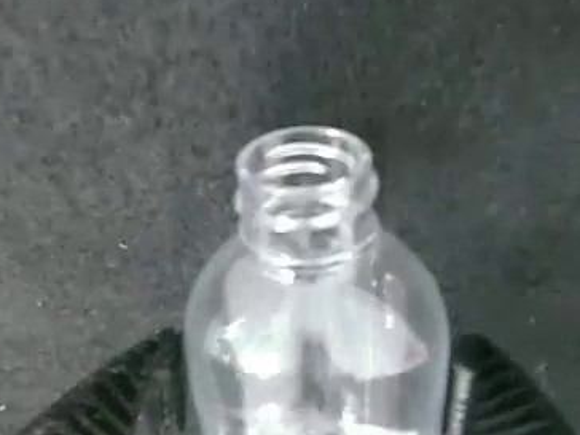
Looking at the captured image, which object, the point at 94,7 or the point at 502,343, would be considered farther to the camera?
the point at 502,343

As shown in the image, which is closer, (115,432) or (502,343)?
(115,432)

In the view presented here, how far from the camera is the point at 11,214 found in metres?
0.131

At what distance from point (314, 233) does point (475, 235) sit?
0.031 metres

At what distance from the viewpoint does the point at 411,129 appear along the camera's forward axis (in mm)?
115

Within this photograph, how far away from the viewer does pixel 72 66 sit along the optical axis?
0.373ft

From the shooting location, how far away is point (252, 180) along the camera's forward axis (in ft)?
0.361

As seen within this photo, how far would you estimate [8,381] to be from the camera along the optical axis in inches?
6.16

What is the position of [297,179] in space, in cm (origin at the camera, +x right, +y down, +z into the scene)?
(0.1, -0.6, 11.1)

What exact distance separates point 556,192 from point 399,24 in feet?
0.125

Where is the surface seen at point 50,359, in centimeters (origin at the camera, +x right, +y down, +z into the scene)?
(-5.2, 3.1, 15.1)

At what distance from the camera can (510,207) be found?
12.1cm

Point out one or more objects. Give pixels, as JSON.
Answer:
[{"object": "uncapped bottle", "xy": [306, 207]}]

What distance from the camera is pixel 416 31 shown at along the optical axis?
106 mm

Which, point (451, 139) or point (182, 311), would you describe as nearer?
point (451, 139)

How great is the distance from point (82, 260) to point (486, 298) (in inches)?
2.97

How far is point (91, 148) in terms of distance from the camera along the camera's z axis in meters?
0.122

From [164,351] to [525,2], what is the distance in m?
0.076
